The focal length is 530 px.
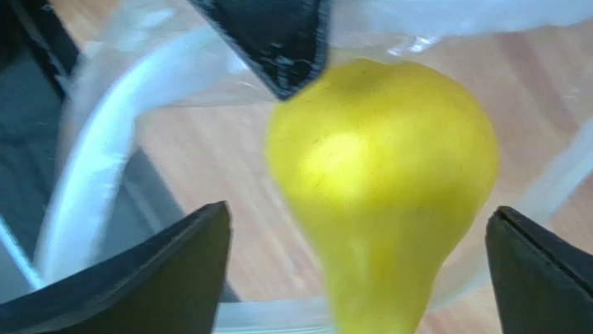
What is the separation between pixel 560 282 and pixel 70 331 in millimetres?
77

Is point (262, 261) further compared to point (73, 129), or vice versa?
point (73, 129)

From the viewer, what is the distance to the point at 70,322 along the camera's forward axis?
0.246ft

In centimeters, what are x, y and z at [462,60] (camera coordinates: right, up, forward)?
(10.4, 6.7, 32.2)

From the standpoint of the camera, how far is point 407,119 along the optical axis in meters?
0.147

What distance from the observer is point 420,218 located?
152 millimetres

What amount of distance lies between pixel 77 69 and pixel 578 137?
1.205 feet

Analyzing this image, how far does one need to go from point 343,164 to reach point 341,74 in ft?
0.089

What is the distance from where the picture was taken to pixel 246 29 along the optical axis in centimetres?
11.0

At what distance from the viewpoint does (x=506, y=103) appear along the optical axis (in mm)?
317

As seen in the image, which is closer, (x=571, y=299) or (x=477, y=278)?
(x=571, y=299)

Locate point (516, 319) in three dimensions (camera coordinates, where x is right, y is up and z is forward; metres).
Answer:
(0.050, -0.035, 0.116)

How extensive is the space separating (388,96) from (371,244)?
4.2 cm

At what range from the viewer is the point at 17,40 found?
437 mm

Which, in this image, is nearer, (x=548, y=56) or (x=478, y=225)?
(x=548, y=56)

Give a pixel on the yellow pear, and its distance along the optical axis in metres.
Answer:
(381, 192), 0.147 metres

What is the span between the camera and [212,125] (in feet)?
1.301

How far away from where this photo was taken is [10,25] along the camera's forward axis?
43.6cm
